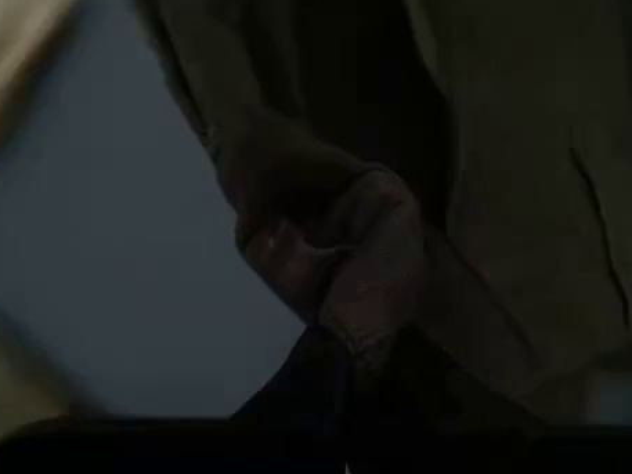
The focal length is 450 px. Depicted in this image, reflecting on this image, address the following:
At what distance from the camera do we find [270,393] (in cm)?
6.4

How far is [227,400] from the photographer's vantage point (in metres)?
0.256

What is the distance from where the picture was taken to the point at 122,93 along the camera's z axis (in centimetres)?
30.3

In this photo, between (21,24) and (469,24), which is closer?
(469,24)

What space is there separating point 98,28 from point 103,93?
4.9cm

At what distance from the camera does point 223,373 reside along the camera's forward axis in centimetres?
25.9

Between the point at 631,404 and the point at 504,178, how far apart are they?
108mm

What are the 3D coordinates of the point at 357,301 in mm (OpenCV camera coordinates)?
(9, 15, 102)

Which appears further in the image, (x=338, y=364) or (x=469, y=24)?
(x=469, y=24)

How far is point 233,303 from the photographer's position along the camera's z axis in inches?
10.24

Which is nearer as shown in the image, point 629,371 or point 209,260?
point 629,371

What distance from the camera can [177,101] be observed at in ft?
0.938

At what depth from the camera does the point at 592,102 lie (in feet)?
0.651

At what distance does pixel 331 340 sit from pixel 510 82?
0.575 ft

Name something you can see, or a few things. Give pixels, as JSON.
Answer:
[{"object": "grey cloth", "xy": [346, 263]}]

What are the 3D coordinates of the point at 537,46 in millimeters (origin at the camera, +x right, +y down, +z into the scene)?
(100, -87, 204)

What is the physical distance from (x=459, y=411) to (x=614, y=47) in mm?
208

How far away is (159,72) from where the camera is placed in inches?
11.56
